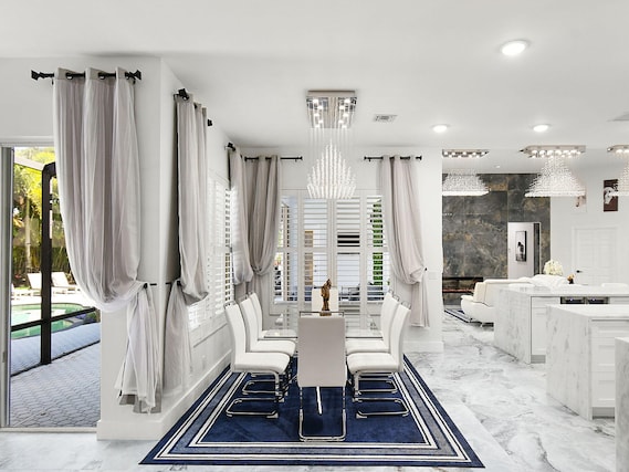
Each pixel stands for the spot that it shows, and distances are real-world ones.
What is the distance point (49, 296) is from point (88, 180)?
2342 mm

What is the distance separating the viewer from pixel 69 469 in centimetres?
286

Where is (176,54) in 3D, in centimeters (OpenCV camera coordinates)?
(-100, -131, 328)

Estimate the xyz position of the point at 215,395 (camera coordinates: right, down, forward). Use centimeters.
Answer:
(-94, 151, 429)

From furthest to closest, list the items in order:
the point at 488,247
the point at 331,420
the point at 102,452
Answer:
1. the point at 488,247
2. the point at 331,420
3. the point at 102,452

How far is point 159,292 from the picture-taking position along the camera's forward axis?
3.36 meters

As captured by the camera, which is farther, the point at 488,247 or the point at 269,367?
the point at 488,247

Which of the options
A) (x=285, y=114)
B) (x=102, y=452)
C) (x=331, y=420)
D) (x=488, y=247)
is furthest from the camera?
(x=488, y=247)

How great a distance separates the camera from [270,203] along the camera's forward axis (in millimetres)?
5981

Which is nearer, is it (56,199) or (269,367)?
(269,367)

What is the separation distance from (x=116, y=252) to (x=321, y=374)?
172 cm

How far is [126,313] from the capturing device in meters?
3.31

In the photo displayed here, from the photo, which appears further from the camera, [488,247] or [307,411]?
[488,247]

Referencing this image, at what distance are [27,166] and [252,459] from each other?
3026mm

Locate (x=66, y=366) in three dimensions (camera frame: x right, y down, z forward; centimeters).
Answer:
(-279, 147, 515)

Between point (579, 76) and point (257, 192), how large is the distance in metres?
3.83

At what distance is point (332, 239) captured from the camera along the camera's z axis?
20.0ft

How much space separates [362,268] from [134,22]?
4.09m

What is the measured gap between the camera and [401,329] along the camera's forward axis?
12.1 feet

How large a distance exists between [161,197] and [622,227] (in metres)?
8.59

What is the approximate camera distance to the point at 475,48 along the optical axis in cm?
313

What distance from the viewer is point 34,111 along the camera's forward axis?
340cm

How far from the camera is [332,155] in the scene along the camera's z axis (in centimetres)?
463
